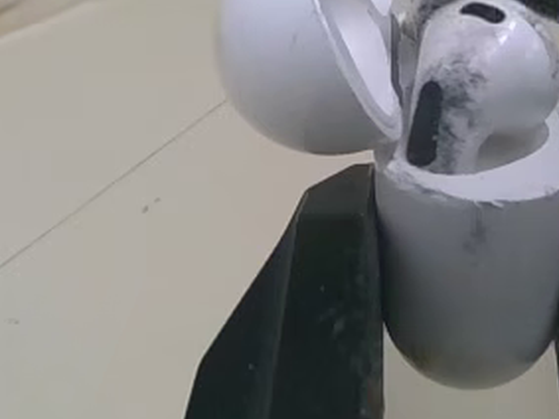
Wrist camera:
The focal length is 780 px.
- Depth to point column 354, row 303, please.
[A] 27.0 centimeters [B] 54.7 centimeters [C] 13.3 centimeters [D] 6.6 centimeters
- D
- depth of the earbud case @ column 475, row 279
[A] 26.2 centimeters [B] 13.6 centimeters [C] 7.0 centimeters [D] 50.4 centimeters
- C
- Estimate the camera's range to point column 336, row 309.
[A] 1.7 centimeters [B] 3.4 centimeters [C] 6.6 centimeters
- C
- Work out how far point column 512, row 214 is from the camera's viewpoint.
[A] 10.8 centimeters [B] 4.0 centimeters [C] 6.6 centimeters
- C
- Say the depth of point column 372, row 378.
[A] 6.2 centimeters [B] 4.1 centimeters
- A
